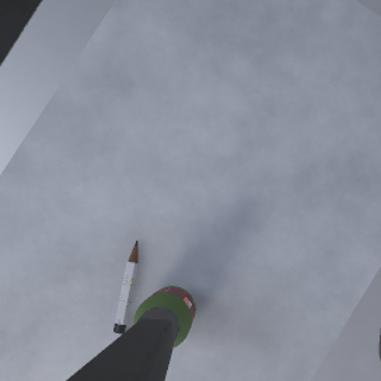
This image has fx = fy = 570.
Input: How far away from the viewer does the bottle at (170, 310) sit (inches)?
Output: Approximately 16.3 in.
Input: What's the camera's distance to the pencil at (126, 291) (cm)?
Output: I'd say 52.1 cm.
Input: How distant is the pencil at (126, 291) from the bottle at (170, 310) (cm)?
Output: My estimate is 11.6 cm.
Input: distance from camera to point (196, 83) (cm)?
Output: About 54.6 cm from the camera.
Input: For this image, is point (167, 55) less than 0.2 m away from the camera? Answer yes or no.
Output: no
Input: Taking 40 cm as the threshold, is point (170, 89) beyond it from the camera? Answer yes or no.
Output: yes
